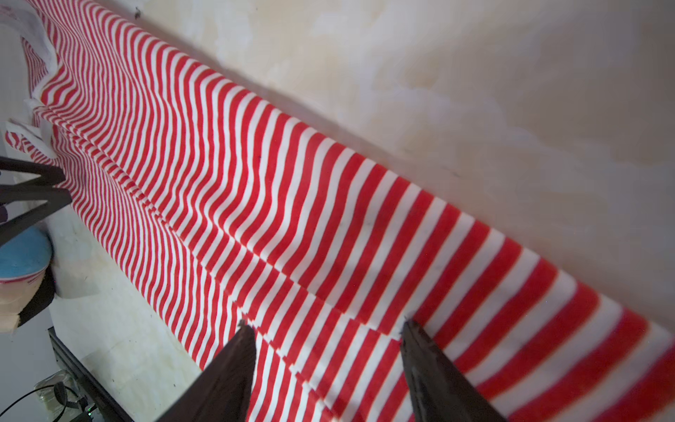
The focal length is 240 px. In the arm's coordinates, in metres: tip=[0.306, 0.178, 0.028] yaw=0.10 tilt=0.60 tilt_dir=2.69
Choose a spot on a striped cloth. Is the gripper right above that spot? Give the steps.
Striped cloth: at (247, 220)
Going straight down, the gripper lands at: (349, 317)
Gap right in the image ≈ -0.061 m
Gap up in the image ≈ 0.035 m
Image right, in the arm's axes = (cos(yaw), sin(yaw)) = (cos(0.10), sin(0.10)) = (0.995, 0.100)
Image up, in the arm's axes = (-sin(yaw), cos(yaw)) = (-0.100, 0.995)
Move = gap right × image right + gap up × image up = -0.061 × (0.995, 0.100) + 0.035 × (-0.100, 0.995) = (-0.064, 0.029) m
New position = tip + move = (0.306, 0.178) + (-0.064, 0.029) = (0.242, 0.207) m
Length of the move = √((-0.064)² + 0.029²) = 0.070 m
Lined up (within 0.02 m)? 0.070 ≥ 0.02, so no
